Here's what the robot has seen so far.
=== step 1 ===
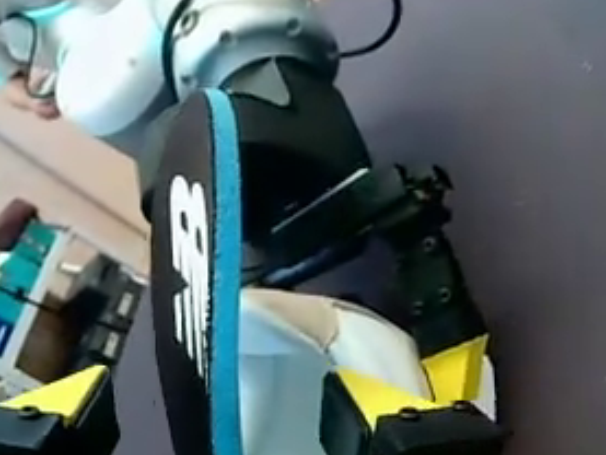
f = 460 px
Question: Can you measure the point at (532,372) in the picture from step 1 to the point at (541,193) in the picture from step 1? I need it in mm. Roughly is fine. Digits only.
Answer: 96

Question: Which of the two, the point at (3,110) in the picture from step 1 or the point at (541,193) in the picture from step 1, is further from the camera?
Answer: point at (3,110) in the picture from step 1

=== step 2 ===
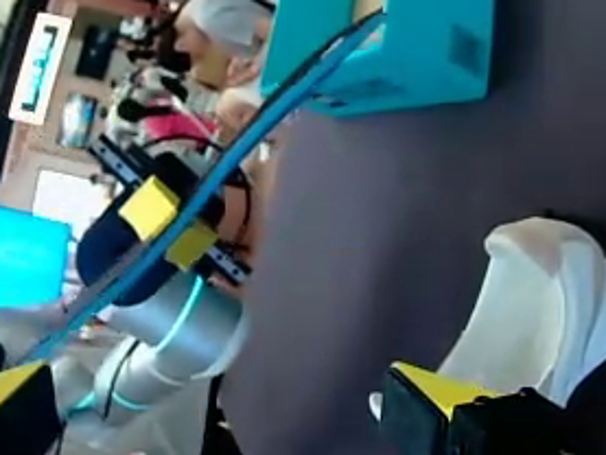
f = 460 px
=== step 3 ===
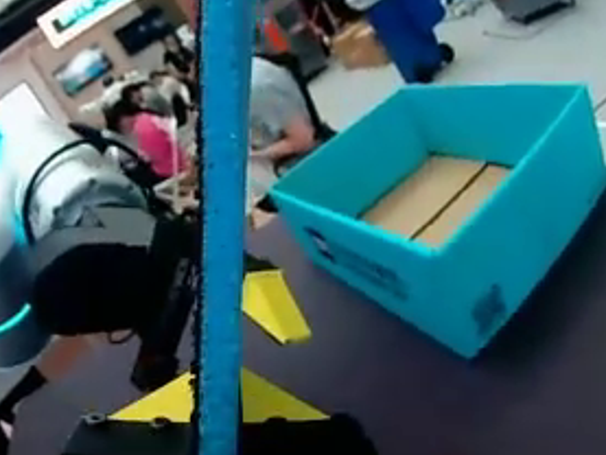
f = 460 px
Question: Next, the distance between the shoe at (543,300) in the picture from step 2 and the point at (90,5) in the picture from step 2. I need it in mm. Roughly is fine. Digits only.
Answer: 7198

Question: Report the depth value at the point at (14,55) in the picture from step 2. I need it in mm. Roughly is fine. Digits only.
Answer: 5464

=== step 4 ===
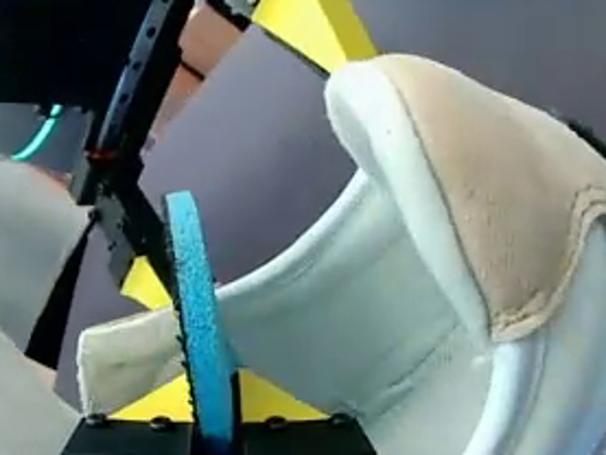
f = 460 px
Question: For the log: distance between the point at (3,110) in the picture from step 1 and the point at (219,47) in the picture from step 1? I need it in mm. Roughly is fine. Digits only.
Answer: 3146

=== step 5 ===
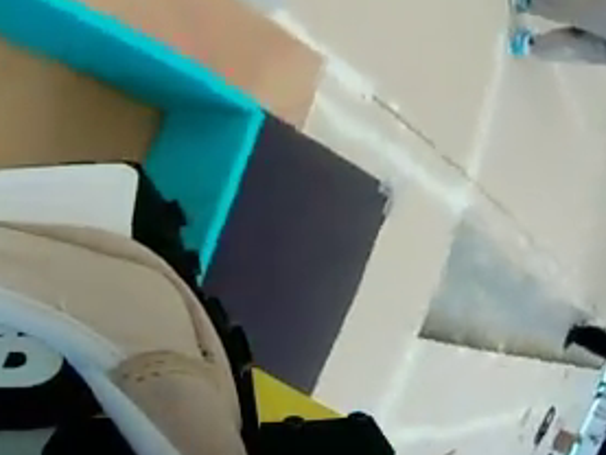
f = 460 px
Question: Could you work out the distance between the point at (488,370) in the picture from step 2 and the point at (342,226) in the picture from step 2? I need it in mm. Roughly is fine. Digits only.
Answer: 414

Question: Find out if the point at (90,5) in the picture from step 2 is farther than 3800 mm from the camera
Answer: yep

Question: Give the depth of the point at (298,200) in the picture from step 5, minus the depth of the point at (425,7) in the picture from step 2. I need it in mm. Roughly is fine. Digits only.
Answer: 98

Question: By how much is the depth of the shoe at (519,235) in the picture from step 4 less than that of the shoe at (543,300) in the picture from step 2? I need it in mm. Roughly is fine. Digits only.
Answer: 197

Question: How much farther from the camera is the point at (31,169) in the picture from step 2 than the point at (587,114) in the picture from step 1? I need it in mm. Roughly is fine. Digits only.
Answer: 5497

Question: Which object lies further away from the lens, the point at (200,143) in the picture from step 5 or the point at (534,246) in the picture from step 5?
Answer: point at (534,246) in the picture from step 5

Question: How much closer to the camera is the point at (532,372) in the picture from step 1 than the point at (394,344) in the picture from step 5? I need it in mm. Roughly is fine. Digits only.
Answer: 1870

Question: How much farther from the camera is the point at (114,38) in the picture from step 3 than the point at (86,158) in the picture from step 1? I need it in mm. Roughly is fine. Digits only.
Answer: 2979

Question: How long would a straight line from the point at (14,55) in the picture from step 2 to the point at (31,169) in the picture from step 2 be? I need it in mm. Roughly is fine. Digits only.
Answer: 1782

